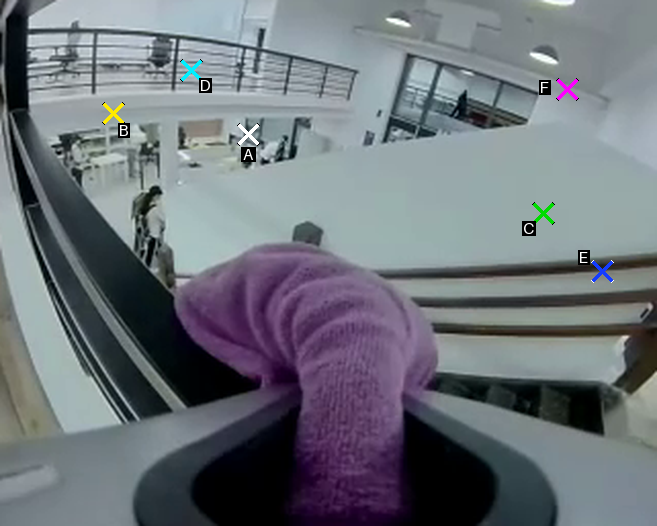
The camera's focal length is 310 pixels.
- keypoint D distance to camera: 15.1 ft
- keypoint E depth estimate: 3.4 ft
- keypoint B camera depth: 11.4 ft
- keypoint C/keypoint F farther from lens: Keypoint F
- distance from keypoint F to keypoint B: 25.6 ft
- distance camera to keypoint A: 33.5 ft
